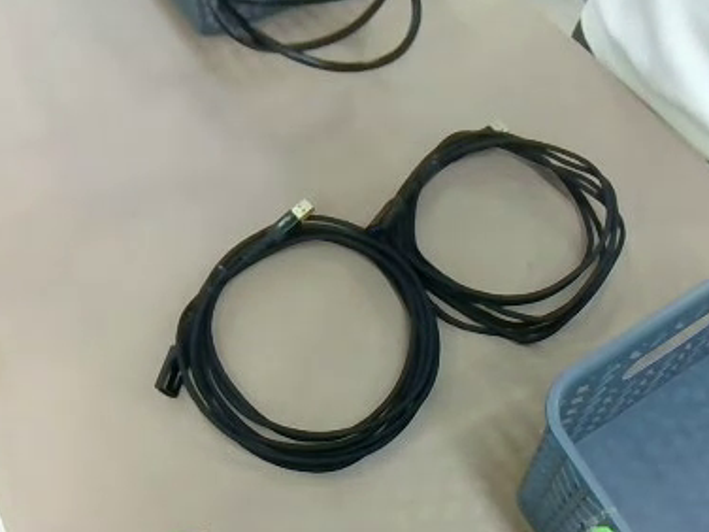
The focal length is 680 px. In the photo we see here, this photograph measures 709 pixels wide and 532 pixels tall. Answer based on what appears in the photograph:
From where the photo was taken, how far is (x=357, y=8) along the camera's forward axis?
0.639 metres

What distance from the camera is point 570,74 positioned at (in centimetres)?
58.2

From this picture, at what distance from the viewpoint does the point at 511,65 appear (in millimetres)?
587

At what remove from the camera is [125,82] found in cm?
58.7

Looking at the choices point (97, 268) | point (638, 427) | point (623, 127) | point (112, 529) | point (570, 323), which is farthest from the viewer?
point (623, 127)

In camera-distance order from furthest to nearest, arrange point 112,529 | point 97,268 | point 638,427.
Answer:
point 97,268 > point 638,427 > point 112,529

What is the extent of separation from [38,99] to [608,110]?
51.3cm

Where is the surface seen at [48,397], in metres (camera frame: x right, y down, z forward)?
(-0.206, 0.083, 0.419)

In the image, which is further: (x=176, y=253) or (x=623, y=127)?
(x=623, y=127)

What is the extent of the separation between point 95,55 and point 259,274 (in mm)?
321

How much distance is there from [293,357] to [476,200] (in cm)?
18.1

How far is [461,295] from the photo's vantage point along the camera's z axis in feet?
1.444

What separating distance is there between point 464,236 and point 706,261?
0.614 feet

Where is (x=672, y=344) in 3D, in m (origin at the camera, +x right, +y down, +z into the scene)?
(0.191, 0.043, 0.378)

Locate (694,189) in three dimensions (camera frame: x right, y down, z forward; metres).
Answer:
(0.275, -0.069, 0.507)

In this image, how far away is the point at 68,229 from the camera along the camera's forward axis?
19.48 inches

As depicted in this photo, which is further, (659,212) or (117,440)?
(659,212)

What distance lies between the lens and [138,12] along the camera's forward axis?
0.651 meters

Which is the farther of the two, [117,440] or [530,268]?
[530,268]

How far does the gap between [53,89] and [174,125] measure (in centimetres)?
14.8

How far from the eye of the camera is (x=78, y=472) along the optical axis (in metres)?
0.390

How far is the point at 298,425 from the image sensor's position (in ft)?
1.328

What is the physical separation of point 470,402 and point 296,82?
1.044ft
